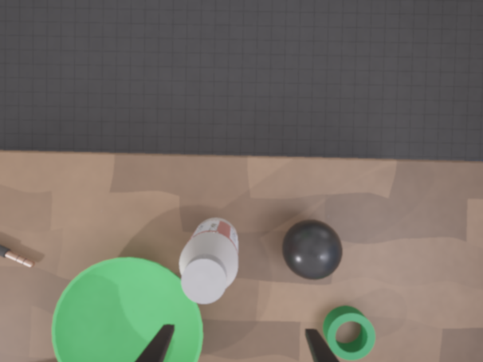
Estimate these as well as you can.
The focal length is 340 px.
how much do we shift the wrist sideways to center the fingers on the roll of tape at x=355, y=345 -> 4.6 inches to the right
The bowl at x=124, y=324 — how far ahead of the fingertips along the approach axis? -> approx. 6.9 inches
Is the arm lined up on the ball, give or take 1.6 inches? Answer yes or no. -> no
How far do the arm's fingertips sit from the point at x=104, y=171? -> approx. 9.6 inches
